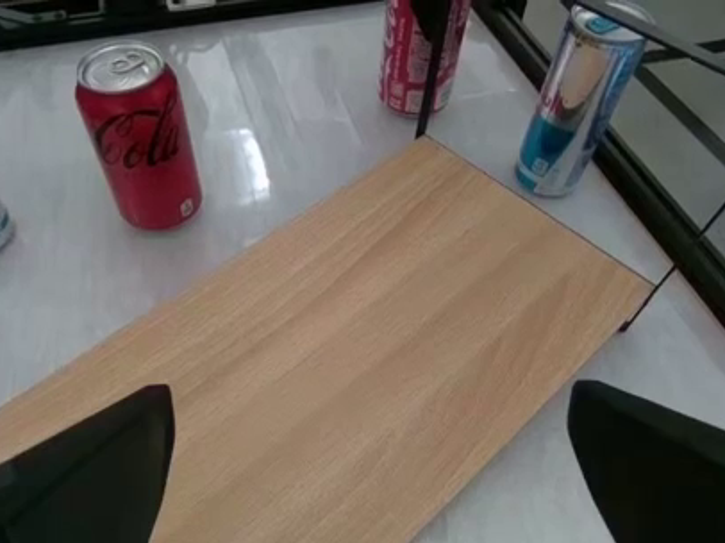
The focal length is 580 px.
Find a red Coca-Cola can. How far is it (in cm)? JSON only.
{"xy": [127, 95], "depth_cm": 35.0}
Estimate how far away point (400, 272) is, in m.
0.371
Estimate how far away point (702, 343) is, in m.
0.396
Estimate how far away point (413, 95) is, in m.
0.516
